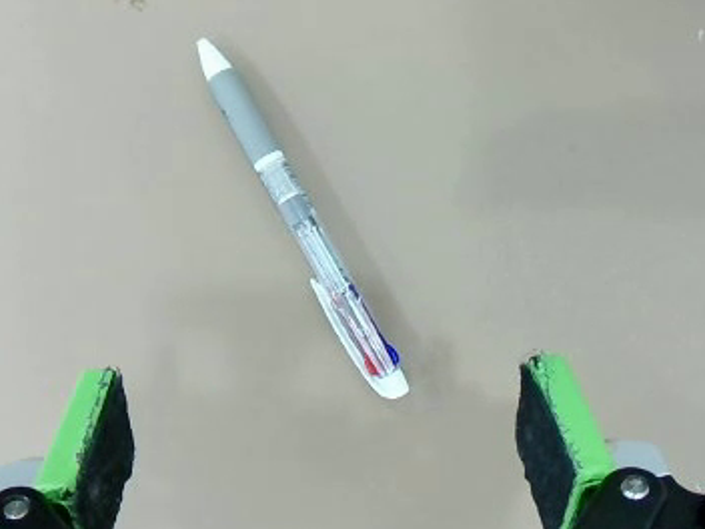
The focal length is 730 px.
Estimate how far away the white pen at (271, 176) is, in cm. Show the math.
Real size ≈ 14.0 cm
Edge pixels: (197, 45), (397, 397)
Size in the image = √((397 - 197)² + (397 - 45)²) = 405 px
Distance = focal length · real size / size in the image = 730 · 14.0 / 405 = 25.2 cm
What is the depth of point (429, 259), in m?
0.243
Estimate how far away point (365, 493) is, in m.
0.237
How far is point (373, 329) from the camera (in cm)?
23.6
